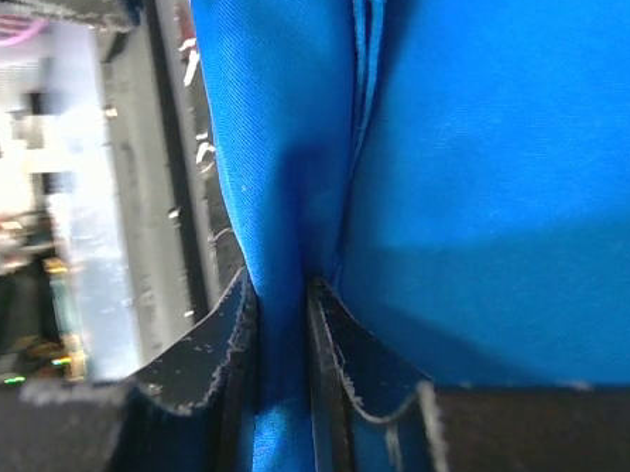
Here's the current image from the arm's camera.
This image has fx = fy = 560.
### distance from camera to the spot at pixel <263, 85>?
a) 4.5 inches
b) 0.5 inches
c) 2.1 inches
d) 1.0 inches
a

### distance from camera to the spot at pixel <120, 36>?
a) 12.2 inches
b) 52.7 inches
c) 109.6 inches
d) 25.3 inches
a

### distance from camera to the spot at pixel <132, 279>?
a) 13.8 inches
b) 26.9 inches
a

